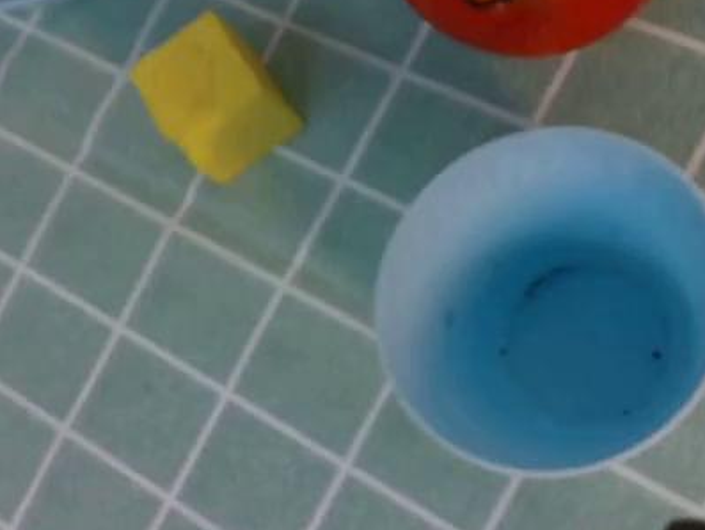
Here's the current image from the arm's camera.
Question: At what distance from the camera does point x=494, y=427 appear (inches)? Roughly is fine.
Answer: 11 in

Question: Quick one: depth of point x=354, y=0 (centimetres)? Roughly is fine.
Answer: 38 cm

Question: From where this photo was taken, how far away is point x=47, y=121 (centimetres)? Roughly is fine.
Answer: 41 cm

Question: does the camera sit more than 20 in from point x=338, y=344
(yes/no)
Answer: no

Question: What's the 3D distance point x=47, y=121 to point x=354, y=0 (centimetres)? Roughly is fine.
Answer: 13 cm

